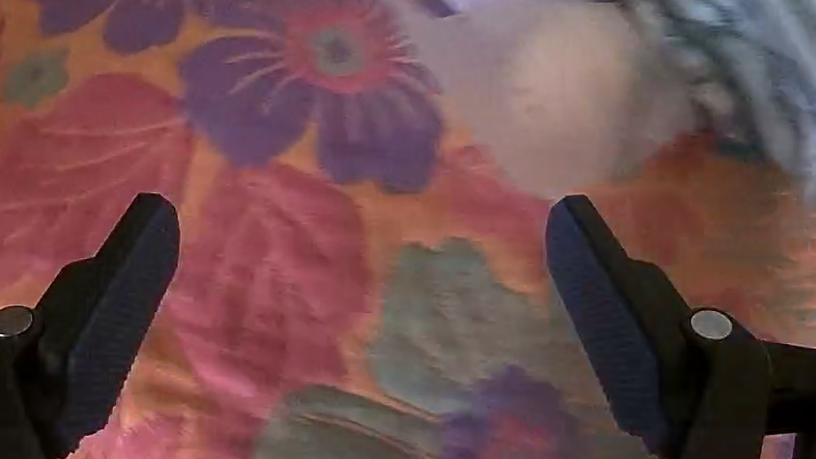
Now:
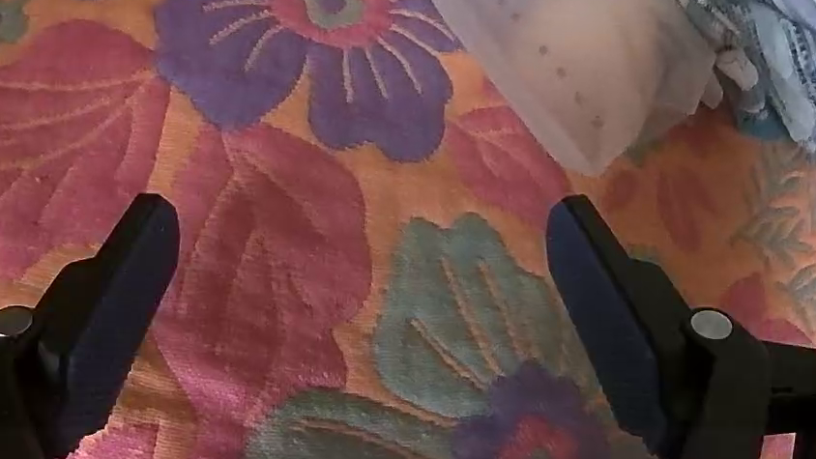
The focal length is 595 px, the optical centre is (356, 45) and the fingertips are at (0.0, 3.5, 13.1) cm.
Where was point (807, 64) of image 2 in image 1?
[783, 90]
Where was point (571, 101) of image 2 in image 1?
[551, 136]
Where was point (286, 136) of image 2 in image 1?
[297, 173]
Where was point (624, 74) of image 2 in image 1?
[601, 109]
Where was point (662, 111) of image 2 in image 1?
[640, 141]
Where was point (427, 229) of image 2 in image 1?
[420, 251]
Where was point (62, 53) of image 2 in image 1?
[98, 103]
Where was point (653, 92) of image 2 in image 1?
[629, 124]
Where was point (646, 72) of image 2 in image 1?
[623, 107]
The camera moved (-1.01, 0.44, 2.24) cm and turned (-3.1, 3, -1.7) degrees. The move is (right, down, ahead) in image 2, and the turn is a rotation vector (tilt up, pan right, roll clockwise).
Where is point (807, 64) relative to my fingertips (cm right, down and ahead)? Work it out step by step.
Match in image 1: (783, 90)
Lens distortion: too large to triangulate
Depth by eye ≈ 15.2 cm
Right of the camera ≈ 14.6 cm
Down from the camera ≈ 0.6 cm
From the fingertips = (right, down, depth) - fingertips = (14.6, 0.6, 15.2) - (0.0, 3.5, 13.1) = (14.6, -2.9, 2.1) cm
Would closing now pinch that exact spot? no
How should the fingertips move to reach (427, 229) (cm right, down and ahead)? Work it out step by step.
Match in image 1: (420, 251)
Lens distortion: small
Corrected for the turn = (420, 251) rotated by (3.1, -3, 1.7) degrees = (382, 216)
Disparity in x = 382 - 427 = -45 px
Pixels from centre = 382 - 356 = 26 px
Depth = (focal length * move right - pixels from centre * move ahead) / disparity = (595 * (-1.01) - 26 * 2.24) / (-45) = (-600.95 - 58.24) / (-45) = -659.19 / (-45) = 14.6 cm
Right of the camera ≈ 1.8 cm
Down from the camera ≈ 4.7 cm
From the fingertips = (right, down, depth) - fingertips = (1.8, 4.7, 14.6) - (0.0, 3.5, 13.1) = (1.8, 1.2, 1.5) cm
Would closing now pinch that exact spot? maybe
